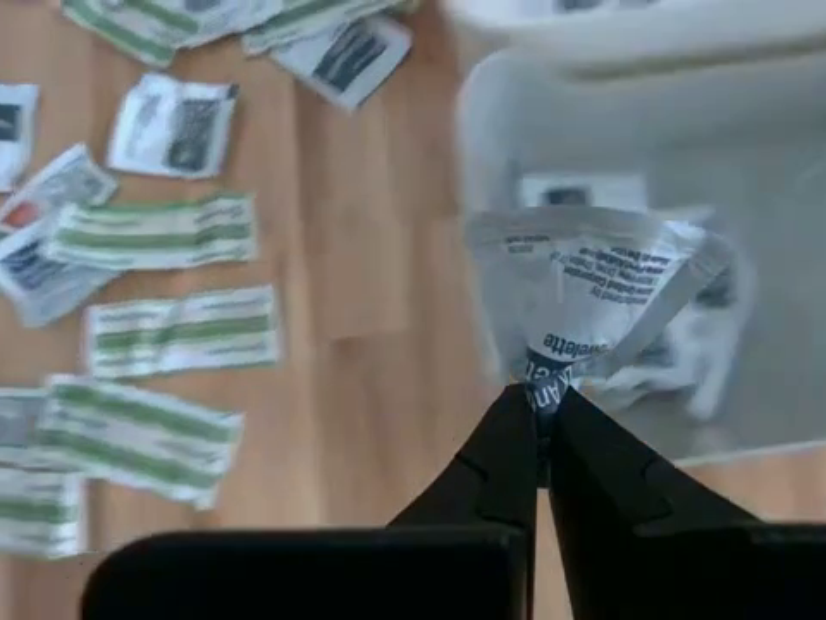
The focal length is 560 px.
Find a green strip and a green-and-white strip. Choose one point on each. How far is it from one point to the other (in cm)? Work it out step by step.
Green strip: pixel (93, 450), depth ≈ 23.4 cm
Green-and-white strip: pixel (150, 441), depth ≈ 23.4 cm
Difference in the image plane ≈ 2.4 cm
Depth difference = 23.4 - 23.4 = 0.0 cm
Total distance = √(difference in the image plane² + depth difference²) = √(2.4² + 0.0²) = 2.4 cm
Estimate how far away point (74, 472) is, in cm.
23.2
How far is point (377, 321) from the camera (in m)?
0.245
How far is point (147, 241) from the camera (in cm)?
24.9
